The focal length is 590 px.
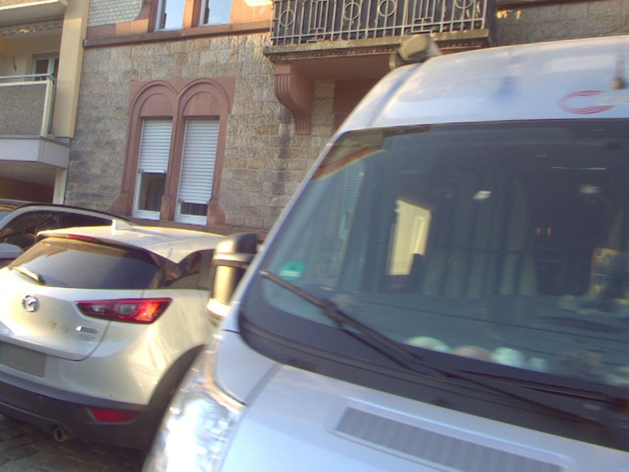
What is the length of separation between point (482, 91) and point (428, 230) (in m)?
1.86

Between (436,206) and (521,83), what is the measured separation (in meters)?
1.93

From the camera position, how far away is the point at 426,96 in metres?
2.26

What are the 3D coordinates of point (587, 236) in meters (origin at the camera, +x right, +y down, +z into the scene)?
(2.51, 0.02, 5.99)

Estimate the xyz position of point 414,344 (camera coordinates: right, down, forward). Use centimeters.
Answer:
(59, 63, 367)

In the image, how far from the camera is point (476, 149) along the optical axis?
81.9 inches

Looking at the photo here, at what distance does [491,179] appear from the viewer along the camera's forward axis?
2846mm

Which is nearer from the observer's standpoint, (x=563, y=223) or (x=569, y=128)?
(x=569, y=128)

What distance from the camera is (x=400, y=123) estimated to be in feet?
7.16

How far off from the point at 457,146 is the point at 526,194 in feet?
2.47

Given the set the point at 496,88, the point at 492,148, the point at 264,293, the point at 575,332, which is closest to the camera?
the point at 575,332

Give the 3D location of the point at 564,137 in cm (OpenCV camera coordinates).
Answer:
(74, -28, 193)

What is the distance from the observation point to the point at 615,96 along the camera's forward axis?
6.42ft

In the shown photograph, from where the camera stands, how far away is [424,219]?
3.95 m

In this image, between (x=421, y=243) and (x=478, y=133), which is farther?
(x=421, y=243)

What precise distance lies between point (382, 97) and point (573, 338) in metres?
1.29

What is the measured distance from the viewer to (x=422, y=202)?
3.89 m

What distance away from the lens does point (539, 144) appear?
196cm

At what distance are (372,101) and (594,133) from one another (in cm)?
80

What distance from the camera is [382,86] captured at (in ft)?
8.31

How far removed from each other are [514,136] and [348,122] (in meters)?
0.57

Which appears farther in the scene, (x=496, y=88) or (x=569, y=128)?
(x=496, y=88)

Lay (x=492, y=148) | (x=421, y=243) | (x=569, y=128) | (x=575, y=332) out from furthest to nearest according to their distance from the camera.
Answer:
(x=421, y=243), (x=492, y=148), (x=569, y=128), (x=575, y=332)
